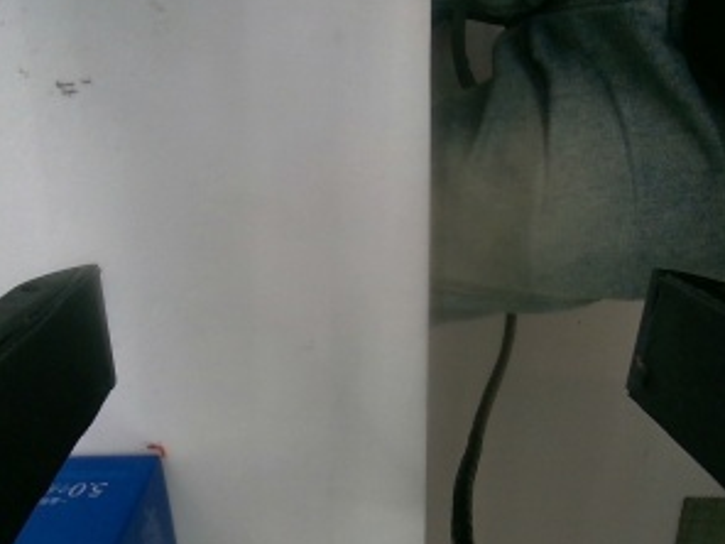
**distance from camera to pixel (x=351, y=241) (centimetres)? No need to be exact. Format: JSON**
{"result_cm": 25}

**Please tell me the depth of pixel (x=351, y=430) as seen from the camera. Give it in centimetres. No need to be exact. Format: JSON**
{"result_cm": 28}

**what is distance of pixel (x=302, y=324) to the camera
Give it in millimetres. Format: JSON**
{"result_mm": 261}

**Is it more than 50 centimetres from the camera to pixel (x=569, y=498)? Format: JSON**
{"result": true}

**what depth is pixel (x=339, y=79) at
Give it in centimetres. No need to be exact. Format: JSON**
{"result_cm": 23}

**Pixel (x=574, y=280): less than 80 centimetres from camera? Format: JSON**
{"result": true}

